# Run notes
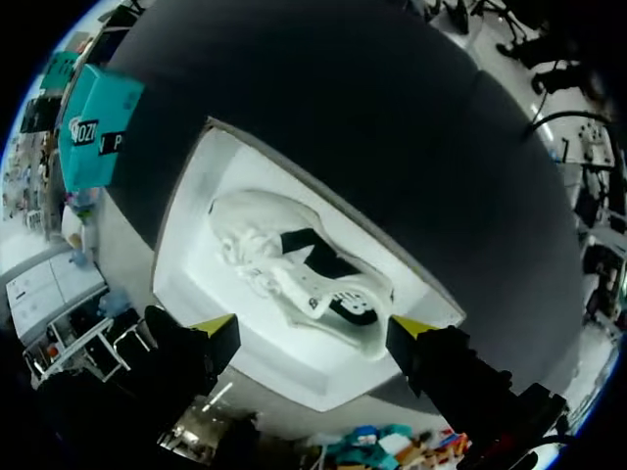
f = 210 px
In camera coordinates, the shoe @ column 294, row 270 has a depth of 21.0 centimeters.
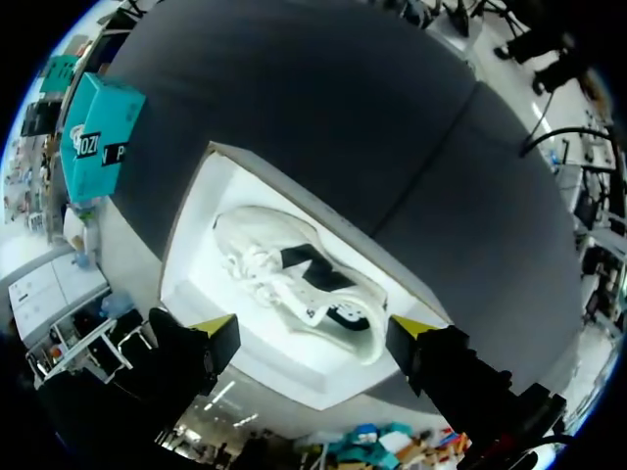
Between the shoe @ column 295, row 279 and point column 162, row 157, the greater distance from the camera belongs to point column 162, row 157.
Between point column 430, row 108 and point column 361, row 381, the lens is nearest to point column 430, row 108.
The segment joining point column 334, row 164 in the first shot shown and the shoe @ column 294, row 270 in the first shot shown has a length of 15.4 centimeters.
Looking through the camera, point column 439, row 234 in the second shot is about 28.0 centimeters away.
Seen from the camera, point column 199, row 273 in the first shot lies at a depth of 34.1 centimeters.
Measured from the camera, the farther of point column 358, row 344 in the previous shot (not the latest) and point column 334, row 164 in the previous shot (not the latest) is point column 334, row 164 in the previous shot (not the latest).
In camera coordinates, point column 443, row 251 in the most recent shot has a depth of 28.5 centimeters.
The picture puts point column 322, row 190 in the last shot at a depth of 29.2 centimeters.
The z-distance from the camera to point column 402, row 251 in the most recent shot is 29.6 centimeters.
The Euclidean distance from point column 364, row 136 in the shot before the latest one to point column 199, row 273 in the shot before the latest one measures 36.0 centimeters.
